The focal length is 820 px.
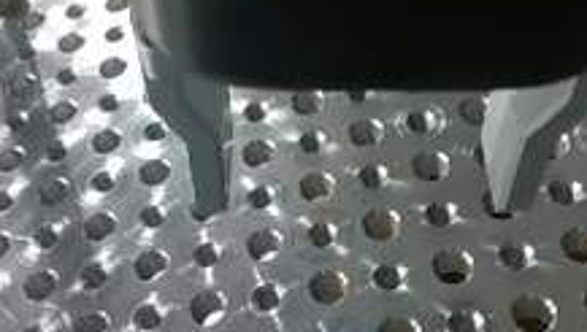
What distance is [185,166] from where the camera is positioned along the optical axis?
216 millimetres

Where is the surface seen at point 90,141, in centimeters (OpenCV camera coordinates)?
(-5.6, -0.7, 22.9)

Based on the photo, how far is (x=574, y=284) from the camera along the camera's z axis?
17.5 centimetres

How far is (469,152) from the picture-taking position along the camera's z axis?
200 millimetres

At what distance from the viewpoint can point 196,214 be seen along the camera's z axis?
8.22 inches

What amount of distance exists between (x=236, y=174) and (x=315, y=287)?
0.039 metres

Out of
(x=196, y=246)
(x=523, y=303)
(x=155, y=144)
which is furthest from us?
(x=155, y=144)

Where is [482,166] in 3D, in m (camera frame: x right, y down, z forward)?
(0.045, 0.000, 0.197)

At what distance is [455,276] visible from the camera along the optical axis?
0.621 ft

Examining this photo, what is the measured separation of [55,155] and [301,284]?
86 mm

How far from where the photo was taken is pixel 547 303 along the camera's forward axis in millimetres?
174

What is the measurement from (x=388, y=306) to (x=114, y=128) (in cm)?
9.6

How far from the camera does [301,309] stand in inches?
7.28

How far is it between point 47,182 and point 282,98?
68 millimetres

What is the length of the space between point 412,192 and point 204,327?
58 mm

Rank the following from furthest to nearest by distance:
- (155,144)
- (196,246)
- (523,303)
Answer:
(155,144)
(196,246)
(523,303)

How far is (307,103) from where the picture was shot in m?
0.221

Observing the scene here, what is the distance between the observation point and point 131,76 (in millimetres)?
240

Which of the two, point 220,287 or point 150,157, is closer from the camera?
point 220,287

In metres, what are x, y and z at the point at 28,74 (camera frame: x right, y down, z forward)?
(-0.081, -0.028, 0.251)

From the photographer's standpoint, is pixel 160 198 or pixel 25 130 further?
pixel 25 130

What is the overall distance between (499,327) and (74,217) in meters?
0.110

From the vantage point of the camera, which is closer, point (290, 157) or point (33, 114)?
point (290, 157)
